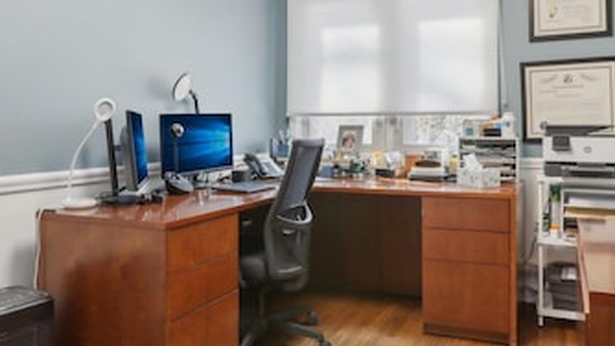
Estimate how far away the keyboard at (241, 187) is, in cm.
283.5
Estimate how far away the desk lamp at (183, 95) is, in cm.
286.4
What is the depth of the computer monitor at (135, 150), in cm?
232.6
